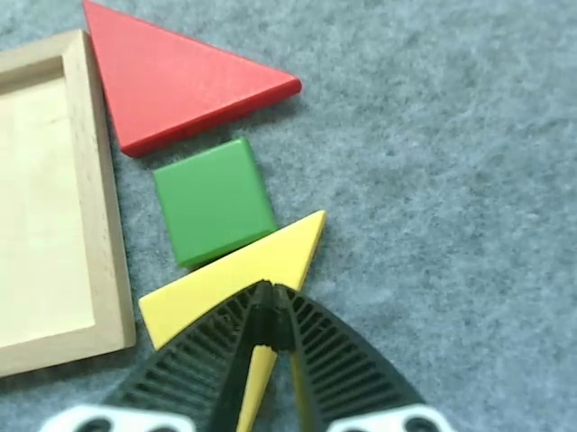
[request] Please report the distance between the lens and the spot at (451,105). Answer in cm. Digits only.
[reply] 14.3
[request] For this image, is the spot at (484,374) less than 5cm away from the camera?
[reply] No
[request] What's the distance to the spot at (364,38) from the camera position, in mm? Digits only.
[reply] 151
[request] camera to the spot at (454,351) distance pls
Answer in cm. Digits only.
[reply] 12.9
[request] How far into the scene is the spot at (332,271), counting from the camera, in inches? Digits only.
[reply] 5.4
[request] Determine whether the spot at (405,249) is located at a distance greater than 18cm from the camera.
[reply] No
